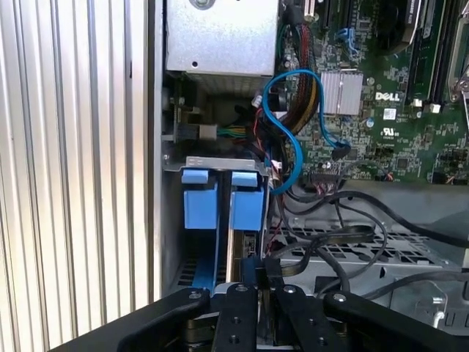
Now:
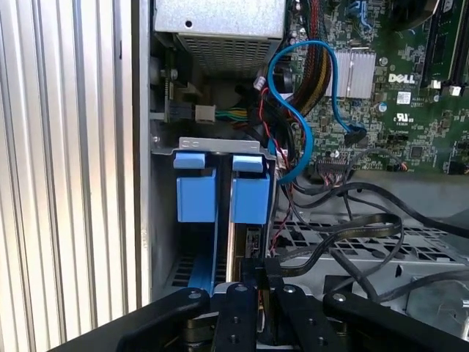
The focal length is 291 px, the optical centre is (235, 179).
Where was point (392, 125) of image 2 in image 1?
[379, 139]
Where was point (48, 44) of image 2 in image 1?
[66, 65]
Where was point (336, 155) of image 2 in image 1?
[328, 166]
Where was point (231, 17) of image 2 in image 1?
[230, 59]
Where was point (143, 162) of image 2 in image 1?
[156, 177]
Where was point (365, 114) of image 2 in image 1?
[354, 128]
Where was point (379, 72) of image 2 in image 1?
[367, 91]
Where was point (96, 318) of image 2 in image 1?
[105, 316]
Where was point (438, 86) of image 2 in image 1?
[419, 105]
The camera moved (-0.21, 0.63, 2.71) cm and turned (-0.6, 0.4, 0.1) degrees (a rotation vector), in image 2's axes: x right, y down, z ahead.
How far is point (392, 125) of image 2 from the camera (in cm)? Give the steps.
Match in image 1: (379, 139)
Lens distortion: small
Corrected for the turn = (379, 139) rotated by (0.6, -0.4, -0.1) degrees = (377, 136)
Disparity in x = 377 - 392 = -15 px
Pixels from centre = 377 - 235 = 142 px
Depth = (focal length · move right - pixels from centre · move ahead) / disparity = (291 · (-0.21) - 142 · 2.71) / (-15) = (-61.11 - 384.82) / (-15) = -445.93 / (-15) = 29.7 cm
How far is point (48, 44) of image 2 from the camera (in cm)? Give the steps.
Match in image 1: (66, 65)
Lens distortion: small
Corrected for the turn = (66, 65) rotated by (0.6, -0.4, -0.1) degrees = (62, 61)
Disparity in y = 61 - 44 = 17 px
Pixels from centre = 61 - 179 = -118 px
Depth = (focal length · move down - pixels from centre · move ahead) / disparity = (291 · 0.63 - (-118) · 2.71) / 17 = (183.33 - (-319.78)) / 17 = 503.11 / 17 = 29.6 cm
